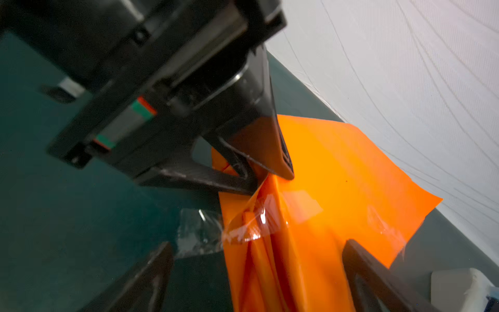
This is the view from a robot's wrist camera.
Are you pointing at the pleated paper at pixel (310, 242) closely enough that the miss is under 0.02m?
no
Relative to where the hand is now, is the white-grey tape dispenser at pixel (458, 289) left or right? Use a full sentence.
To bring the tool in line with the white-grey tape dispenser at pixel (458, 289), nudge it right.
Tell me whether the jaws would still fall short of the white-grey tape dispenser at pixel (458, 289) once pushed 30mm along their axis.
yes
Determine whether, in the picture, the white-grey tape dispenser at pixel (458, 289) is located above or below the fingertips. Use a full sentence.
In the picture, the white-grey tape dispenser at pixel (458, 289) is below the fingertips.
